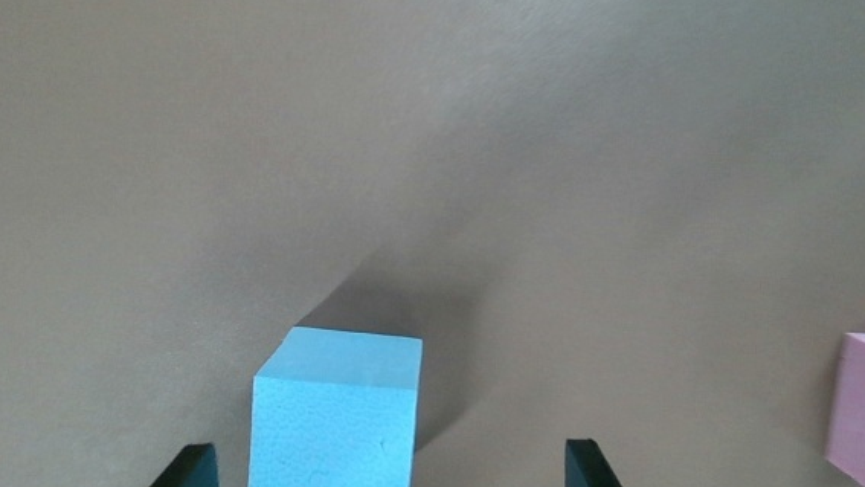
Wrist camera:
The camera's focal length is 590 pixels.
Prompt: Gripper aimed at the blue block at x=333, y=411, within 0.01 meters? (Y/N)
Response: N

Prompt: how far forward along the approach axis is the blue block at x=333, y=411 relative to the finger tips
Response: The forward distance from the fingertips along the gripper's axis to the blue block at x=333, y=411 is 0.05 meters.

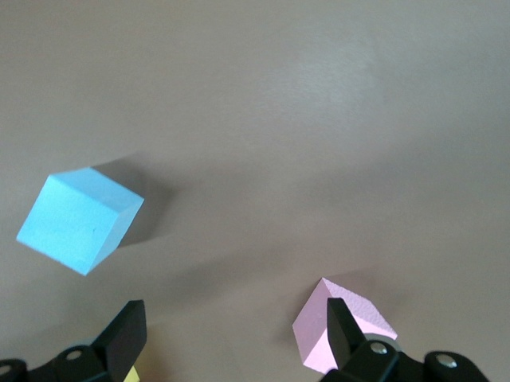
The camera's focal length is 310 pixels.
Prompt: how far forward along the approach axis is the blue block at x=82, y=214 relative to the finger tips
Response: The forward distance from the fingertips along the gripper's axis to the blue block at x=82, y=214 is 0.08 meters.

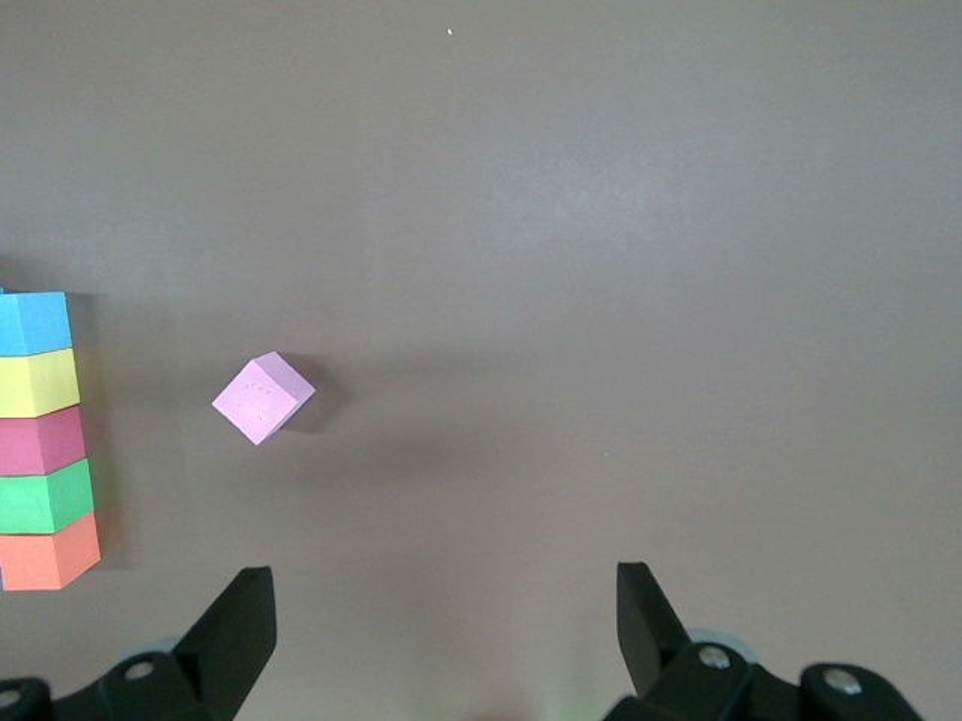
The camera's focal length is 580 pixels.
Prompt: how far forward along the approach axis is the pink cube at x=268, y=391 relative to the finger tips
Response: The forward distance from the fingertips along the gripper's axis to the pink cube at x=268, y=391 is 0.40 meters.

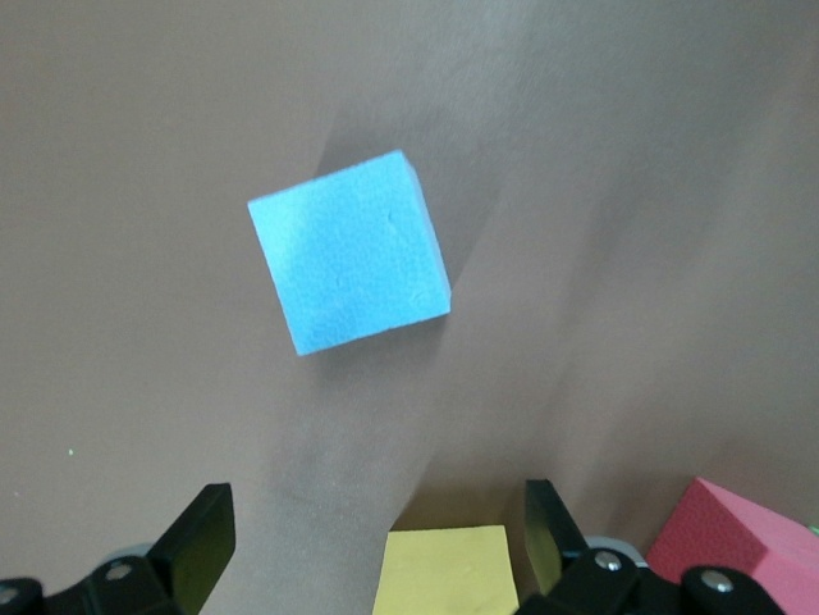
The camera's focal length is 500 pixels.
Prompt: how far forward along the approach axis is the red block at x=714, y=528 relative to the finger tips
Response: The forward distance from the fingertips along the gripper's axis to the red block at x=714, y=528 is 0.04 meters.

